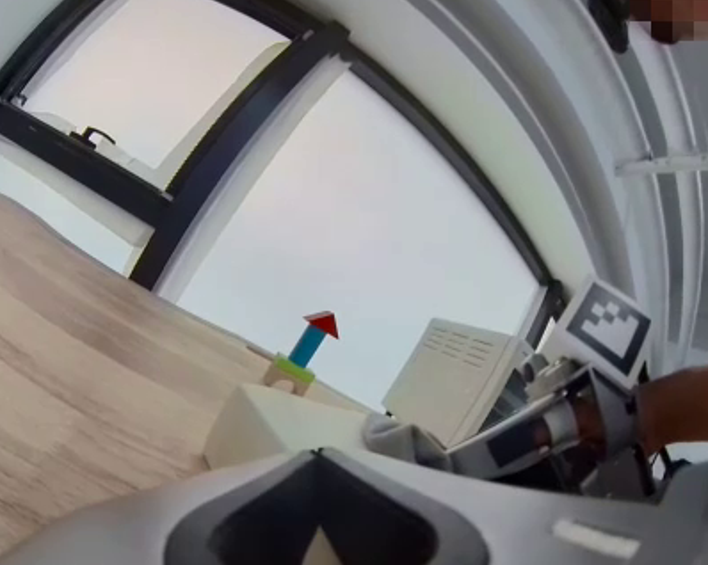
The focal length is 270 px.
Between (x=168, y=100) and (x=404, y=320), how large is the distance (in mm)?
1146

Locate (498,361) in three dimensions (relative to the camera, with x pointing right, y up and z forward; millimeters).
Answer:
(255, -129, 434)

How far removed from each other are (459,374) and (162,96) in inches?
44.65

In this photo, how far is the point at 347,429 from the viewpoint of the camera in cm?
17.2

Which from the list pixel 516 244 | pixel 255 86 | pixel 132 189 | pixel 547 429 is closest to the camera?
pixel 547 429

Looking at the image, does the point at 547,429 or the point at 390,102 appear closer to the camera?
the point at 547,429

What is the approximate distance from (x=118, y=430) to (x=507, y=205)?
4.904 feet

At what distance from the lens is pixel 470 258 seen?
1.20m

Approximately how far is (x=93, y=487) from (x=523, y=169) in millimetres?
1336

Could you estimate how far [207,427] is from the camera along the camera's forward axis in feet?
0.53

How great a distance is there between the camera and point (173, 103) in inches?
26.61

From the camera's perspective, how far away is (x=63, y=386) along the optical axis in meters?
0.09

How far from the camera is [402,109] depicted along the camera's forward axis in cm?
99.9

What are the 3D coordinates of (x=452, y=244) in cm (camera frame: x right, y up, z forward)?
(42.1, 16.7, 114.6)

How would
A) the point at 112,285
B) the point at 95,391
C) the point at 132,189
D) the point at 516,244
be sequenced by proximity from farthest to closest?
the point at 516,244, the point at 132,189, the point at 112,285, the point at 95,391

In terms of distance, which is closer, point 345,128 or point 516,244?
point 345,128

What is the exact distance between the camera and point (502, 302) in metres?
1.32

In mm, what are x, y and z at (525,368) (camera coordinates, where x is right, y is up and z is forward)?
(154, -71, 215)

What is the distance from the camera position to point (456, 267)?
3.801 ft

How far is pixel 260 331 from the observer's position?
817mm

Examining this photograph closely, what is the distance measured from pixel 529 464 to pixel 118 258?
36.79 inches

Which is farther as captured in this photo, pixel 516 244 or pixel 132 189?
pixel 516 244

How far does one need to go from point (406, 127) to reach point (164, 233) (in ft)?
3.15
